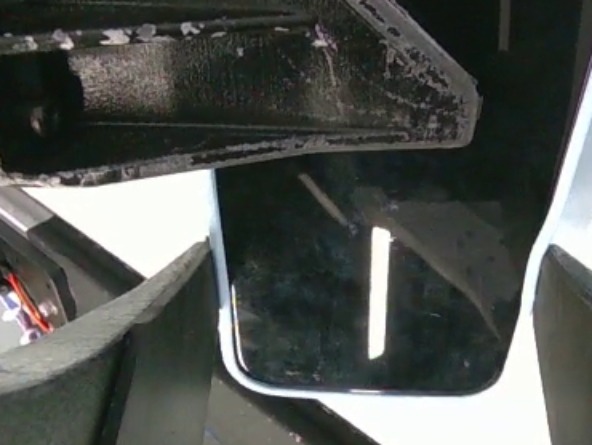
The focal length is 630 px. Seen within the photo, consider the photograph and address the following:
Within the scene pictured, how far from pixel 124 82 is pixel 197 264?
39 mm

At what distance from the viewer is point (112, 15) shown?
10.1cm

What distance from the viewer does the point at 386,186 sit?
0.125m

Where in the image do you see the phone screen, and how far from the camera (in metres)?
[346, 228], 0.131 metres

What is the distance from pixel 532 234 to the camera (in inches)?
5.02

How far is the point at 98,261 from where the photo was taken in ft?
1.351

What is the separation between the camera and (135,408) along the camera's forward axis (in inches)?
3.73

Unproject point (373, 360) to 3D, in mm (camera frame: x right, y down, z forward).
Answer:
(19, 32, 148)

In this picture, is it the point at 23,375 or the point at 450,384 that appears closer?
the point at 23,375

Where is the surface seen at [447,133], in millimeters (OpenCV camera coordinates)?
(28, -16, 113)

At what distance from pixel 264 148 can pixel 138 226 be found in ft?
0.792

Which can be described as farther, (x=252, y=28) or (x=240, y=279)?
(x=240, y=279)

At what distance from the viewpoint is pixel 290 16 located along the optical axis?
10.2 centimetres

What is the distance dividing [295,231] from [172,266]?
2.6 cm

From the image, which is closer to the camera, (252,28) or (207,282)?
(252,28)

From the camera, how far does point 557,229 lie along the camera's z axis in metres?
0.158

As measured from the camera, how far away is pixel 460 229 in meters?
0.129

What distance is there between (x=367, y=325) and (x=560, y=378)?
0.044m
